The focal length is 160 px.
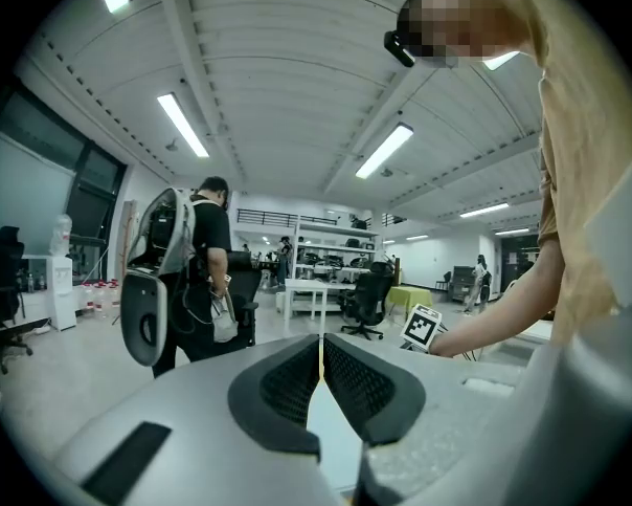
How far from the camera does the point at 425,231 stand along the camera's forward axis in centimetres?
485.0

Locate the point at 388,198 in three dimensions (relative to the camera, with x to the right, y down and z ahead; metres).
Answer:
(2.027, -1.538, 4.043)

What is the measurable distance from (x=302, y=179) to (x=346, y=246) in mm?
1908

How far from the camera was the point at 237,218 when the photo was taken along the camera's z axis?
21.290ft

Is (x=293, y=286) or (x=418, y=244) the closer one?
(x=293, y=286)

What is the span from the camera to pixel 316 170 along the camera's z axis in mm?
3122

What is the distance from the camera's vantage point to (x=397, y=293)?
3.50m

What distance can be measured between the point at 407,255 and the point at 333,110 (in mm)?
5974

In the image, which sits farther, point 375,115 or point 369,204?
point 369,204

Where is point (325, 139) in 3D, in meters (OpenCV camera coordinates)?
(0.139, -1.797, 2.194)

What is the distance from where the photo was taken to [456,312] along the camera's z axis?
11.243 feet

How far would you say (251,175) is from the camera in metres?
3.42

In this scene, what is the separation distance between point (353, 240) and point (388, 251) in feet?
12.04

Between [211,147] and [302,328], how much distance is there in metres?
3.69

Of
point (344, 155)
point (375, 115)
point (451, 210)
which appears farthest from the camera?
point (451, 210)

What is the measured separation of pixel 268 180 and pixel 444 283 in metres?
6.71

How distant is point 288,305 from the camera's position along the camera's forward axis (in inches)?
84.10

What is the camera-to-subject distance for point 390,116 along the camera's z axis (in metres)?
1.55

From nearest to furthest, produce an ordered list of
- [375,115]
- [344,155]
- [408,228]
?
[375,115]
[344,155]
[408,228]

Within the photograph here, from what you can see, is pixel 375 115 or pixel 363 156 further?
pixel 363 156

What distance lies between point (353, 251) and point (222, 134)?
11.268ft

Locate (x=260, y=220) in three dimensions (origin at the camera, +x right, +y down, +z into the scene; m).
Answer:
(-2.404, -1.388, 6.546)

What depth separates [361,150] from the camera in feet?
7.66
